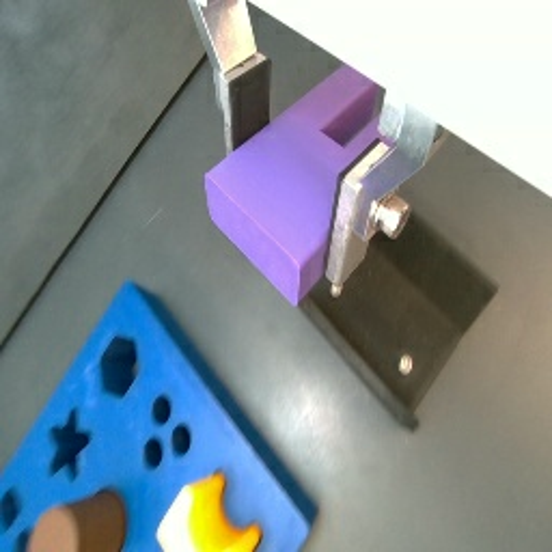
- the board at column 130, row 464 camera distance: 11 in
- sensor-to-surface at column 177, row 50 distance: 16 in
- camera range to the fixture at column 410, row 324: 11 in
- which nearer the surface at column 438, row 417 or the surface at column 261, row 227: The surface at column 261, row 227
- nearer item, the surface at column 63, row 78 vs the surface at column 410, row 70: The surface at column 410, row 70
- the surface at column 352, row 54 camera range: 3 in
- distance camera to the surface at column 438, row 531: 10 in
